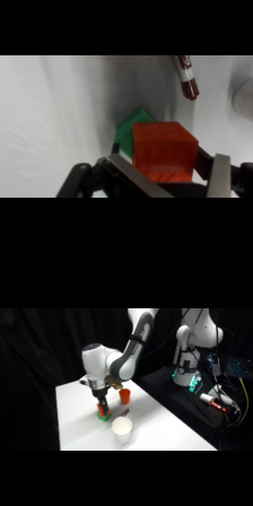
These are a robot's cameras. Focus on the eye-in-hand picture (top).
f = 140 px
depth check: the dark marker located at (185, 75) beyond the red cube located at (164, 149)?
Yes.
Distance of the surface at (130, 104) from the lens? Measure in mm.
208mm.
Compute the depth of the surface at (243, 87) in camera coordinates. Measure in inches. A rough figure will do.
8in.
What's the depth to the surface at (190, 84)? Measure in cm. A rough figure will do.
19cm.
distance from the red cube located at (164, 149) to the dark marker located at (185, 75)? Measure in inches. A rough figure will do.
5in.
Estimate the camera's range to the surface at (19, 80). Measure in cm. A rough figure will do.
20cm.
